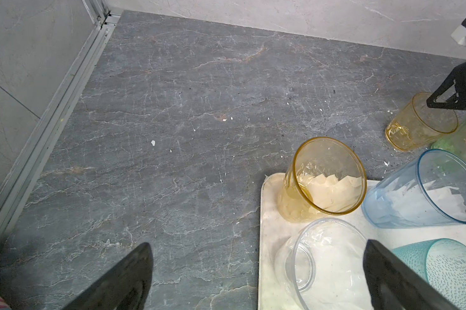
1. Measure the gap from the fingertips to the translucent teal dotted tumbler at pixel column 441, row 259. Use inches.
9.9 in
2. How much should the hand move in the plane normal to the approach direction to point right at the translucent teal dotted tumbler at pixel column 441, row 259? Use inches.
7.8 in to the right, 5.0 in down
